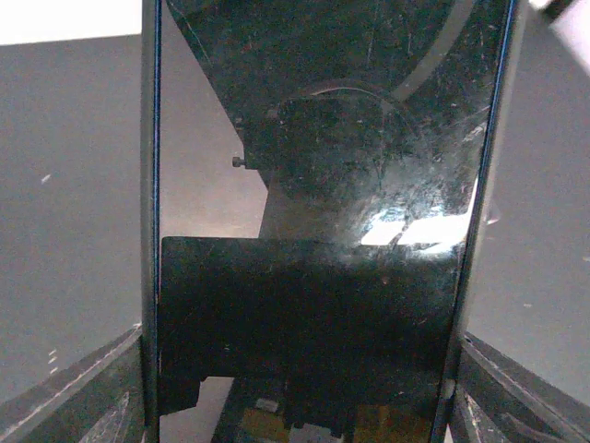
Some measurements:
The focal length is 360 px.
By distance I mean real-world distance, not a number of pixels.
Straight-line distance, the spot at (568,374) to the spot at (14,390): fifty-two centimetres.
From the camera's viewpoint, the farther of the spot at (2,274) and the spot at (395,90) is the spot at (2,274).
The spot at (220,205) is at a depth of eight centimetres.
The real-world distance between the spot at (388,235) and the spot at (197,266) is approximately four centimetres.
